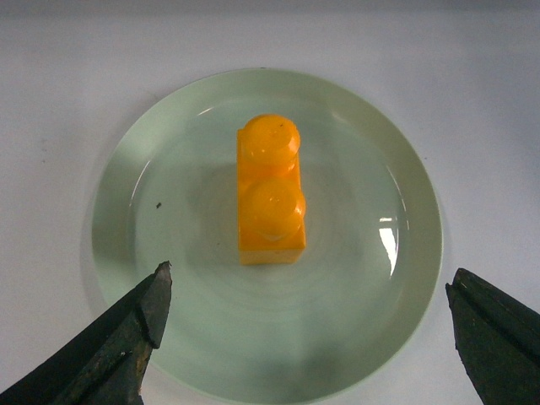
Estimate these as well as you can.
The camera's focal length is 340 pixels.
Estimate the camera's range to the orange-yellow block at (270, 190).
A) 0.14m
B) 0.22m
A)
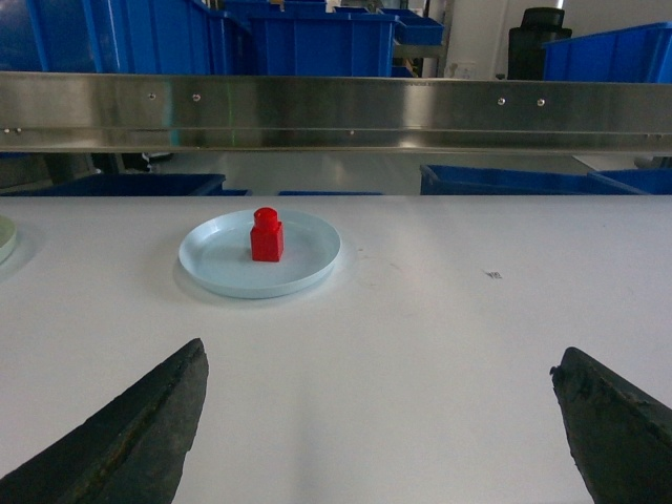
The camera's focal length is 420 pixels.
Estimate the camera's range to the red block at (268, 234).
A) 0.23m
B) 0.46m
B)
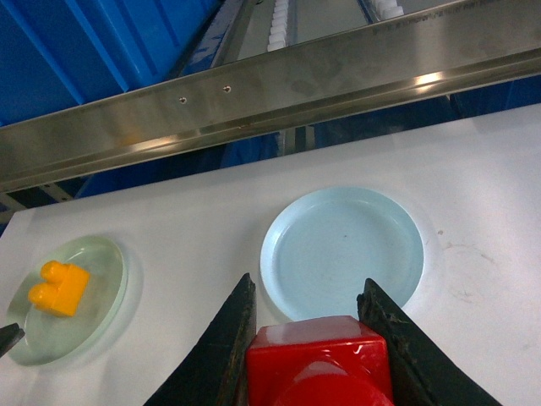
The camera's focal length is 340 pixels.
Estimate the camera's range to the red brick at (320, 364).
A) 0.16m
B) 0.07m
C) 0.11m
B)
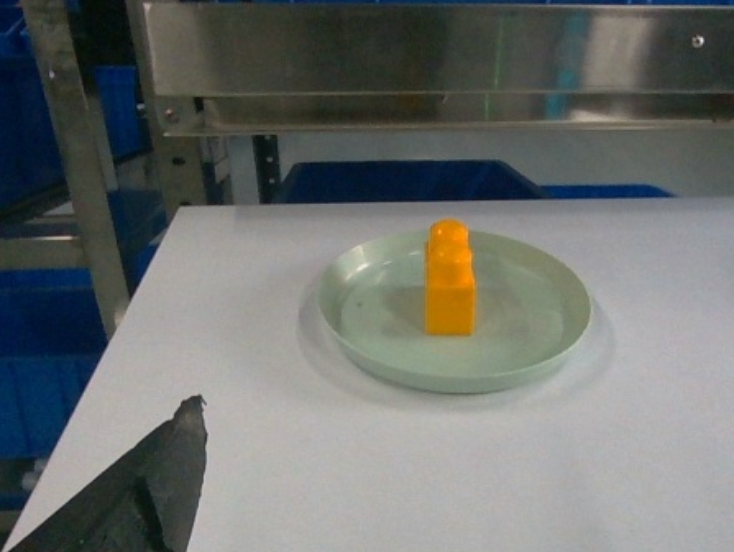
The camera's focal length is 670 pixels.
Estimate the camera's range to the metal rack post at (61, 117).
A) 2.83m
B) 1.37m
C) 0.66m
C)
